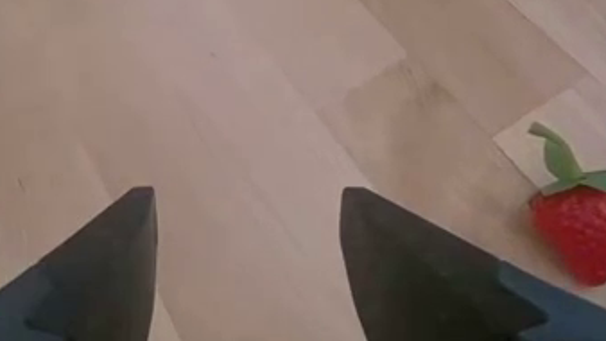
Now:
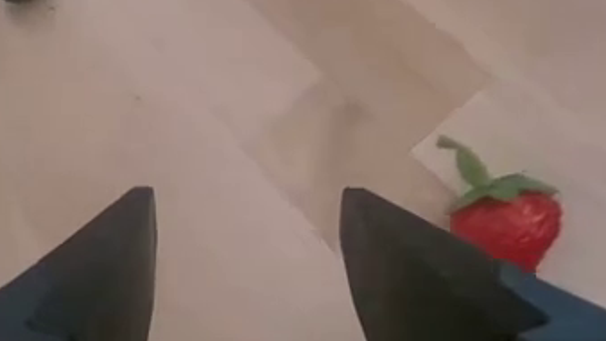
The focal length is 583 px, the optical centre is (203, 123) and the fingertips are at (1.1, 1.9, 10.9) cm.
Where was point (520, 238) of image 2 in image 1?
out of view
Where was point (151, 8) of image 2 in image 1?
out of view
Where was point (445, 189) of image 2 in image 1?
[526, 178]
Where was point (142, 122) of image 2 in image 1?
[217, 79]
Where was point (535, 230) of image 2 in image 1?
out of view
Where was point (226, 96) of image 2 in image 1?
[305, 63]
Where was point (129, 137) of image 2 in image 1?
[203, 92]
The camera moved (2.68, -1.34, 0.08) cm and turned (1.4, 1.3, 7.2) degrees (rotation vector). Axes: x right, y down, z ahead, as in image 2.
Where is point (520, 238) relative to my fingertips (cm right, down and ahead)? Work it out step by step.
In image 1: out of view, so can't triangulate
Depth ≈ 17.9 cm
Right of the camera = (x − centre x) × depth / focal length = (520 − 203) × 17.9 / 583 = 9.7 cm
Down from the camera = (y − centre y) × depth / focal length = (238 − 123) × 17.9 / 583 = 3.5 cm
From the fingertips = (right, down, depth) − fingertips = (9.7, 3.5, 17.9) − (1.1, 1.9, 10.9) = (8.6, 1.6, 7.0) cm
Is that point where the fingertips would close? no
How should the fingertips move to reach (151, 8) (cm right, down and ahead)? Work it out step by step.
In image 1: out of view, so can't triangulate
Depth ≈ 29.4 cm
Right of the camera = (x − centre x) × depth / focal length = (151 − 203) × 29.4 / 583 = -2.6 cm
Down from the camera = (y − centre y) × depth / focal length = (8 − 123) × 29.4 / 583 = -5.8 cm
From the fingertips = (right, down, depth) − fingertips = (-2.6, -5.8, 29.4) − (1.1, 1.9, 10.9) = (-3.7, -7.7, 18.5) cm
Is that point where the fingertips would close? no
